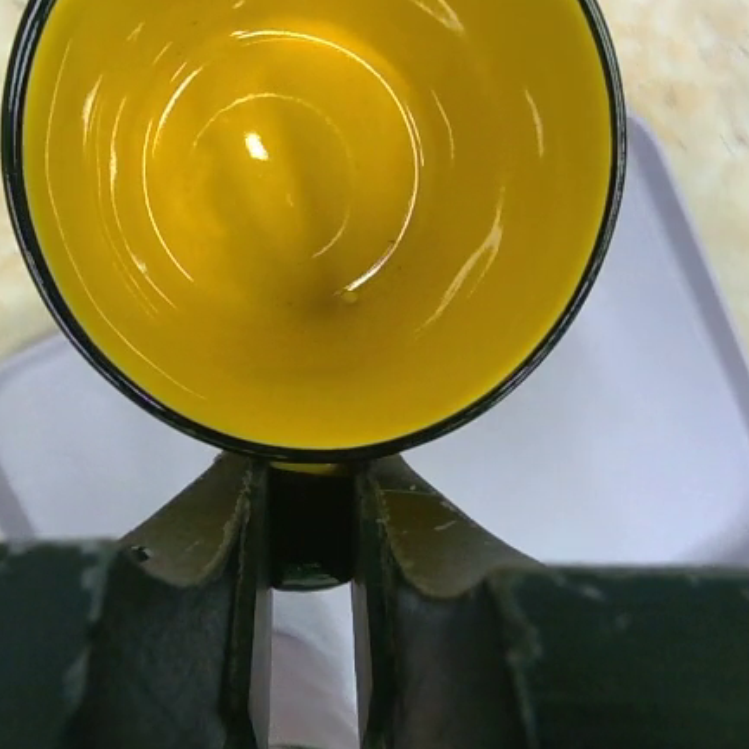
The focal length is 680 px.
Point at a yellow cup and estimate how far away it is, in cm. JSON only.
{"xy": [313, 156], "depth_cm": 14.4}
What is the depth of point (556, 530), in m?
0.291
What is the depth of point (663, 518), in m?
0.298
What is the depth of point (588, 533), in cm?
29.3
